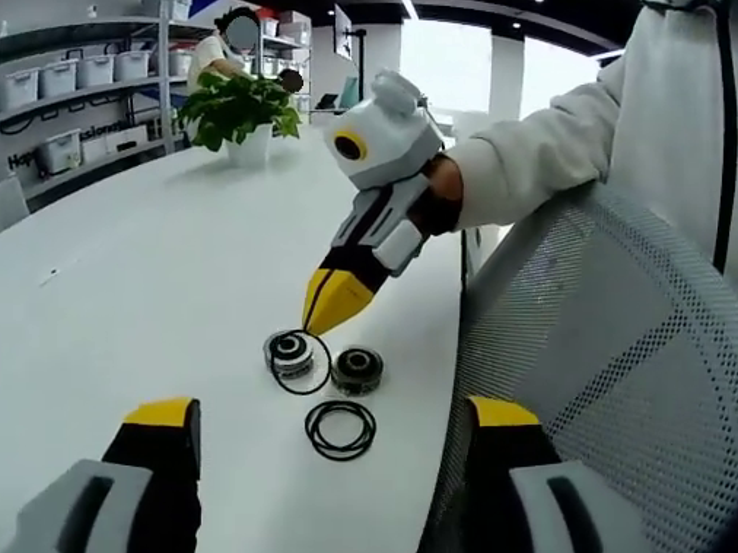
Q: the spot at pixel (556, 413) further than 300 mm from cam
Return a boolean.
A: false
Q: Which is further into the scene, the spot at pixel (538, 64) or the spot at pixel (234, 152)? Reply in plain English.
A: The spot at pixel (538, 64), by depth.
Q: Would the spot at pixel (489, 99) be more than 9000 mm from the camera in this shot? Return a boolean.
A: false
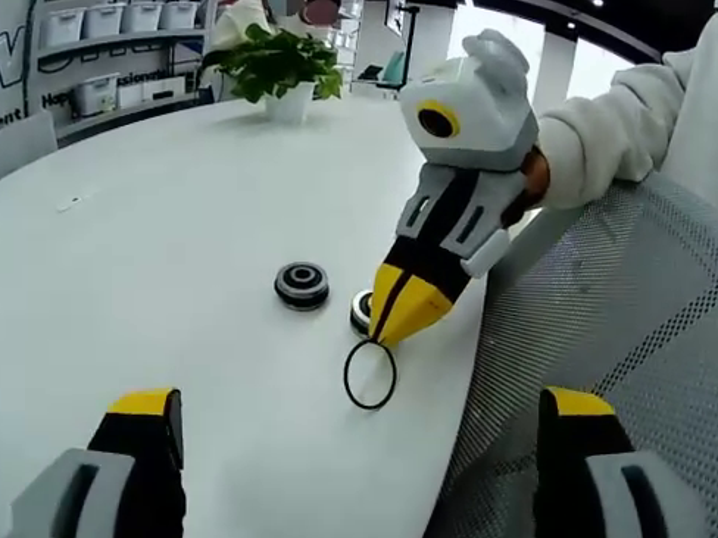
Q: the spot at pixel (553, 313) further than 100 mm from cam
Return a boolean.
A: true
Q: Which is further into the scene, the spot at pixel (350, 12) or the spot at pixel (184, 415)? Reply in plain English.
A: The spot at pixel (350, 12), by depth.
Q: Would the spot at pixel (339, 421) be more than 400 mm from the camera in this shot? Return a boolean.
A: false
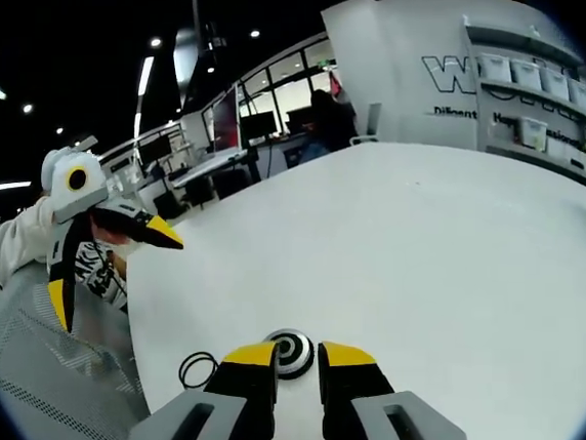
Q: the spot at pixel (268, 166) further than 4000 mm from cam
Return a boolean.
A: false
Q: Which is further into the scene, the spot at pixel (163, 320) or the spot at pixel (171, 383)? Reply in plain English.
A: The spot at pixel (163, 320), by depth.
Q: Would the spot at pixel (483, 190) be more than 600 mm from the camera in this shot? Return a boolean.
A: false
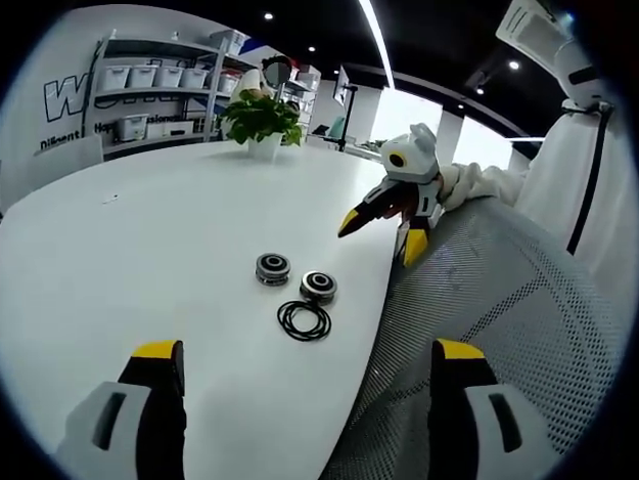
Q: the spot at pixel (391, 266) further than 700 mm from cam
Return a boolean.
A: false
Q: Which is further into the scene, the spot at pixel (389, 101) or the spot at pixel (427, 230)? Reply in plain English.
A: The spot at pixel (389, 101), by depth.
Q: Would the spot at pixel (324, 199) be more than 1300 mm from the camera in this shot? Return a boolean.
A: false
